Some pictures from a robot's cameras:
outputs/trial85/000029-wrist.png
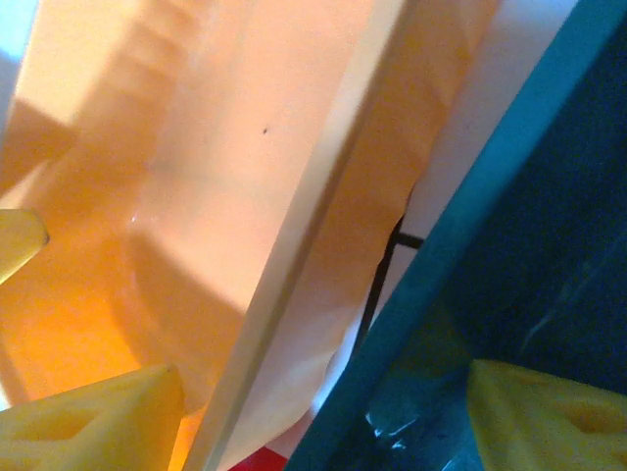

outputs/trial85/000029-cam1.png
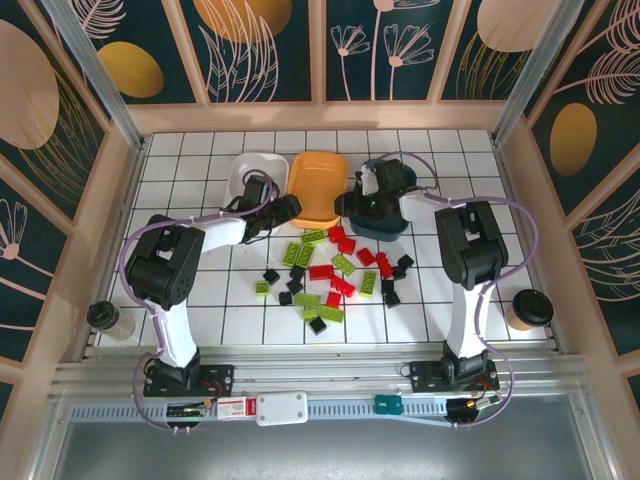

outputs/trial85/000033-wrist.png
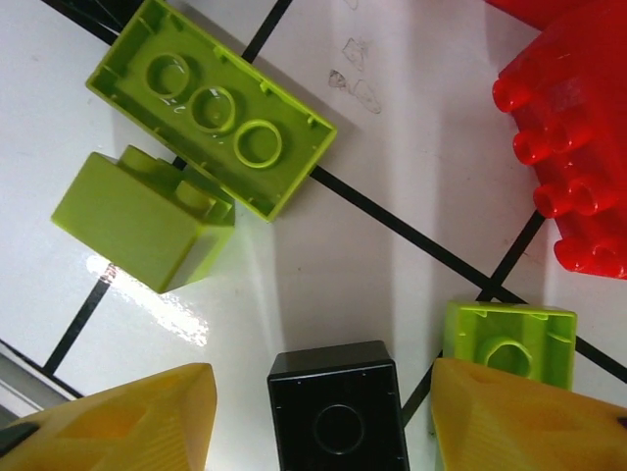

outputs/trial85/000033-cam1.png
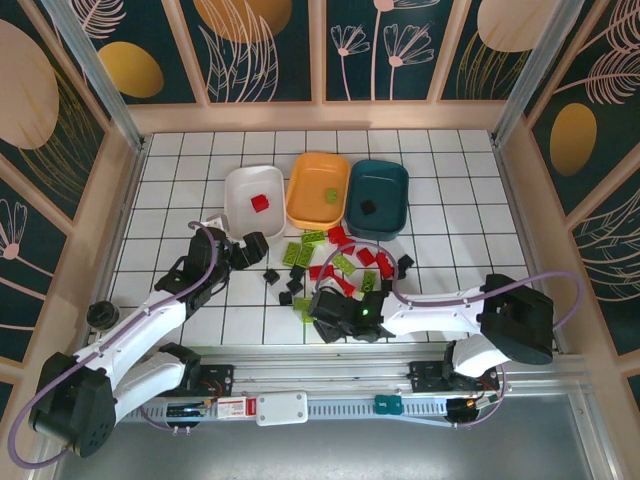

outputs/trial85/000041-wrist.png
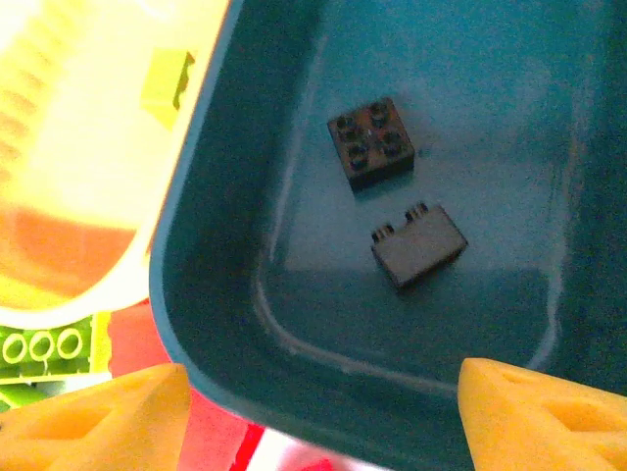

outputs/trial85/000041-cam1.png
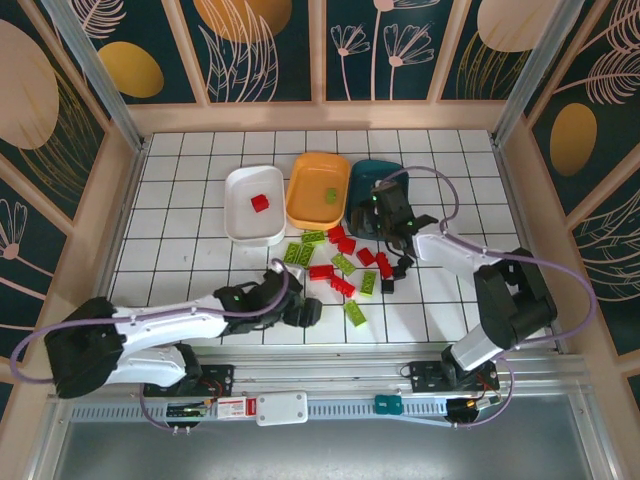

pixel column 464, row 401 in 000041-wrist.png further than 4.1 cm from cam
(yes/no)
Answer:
yes
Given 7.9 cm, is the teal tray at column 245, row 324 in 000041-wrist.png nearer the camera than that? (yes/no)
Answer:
no
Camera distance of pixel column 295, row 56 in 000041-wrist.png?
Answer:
19.7 cm
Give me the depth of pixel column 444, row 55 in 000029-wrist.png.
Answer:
8.8 cm
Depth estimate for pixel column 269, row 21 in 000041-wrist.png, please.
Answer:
17.0 cm
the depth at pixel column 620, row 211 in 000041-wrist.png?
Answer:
14.1 cm
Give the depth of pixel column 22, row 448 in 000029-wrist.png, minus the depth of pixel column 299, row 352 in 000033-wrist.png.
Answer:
-5.8 cm
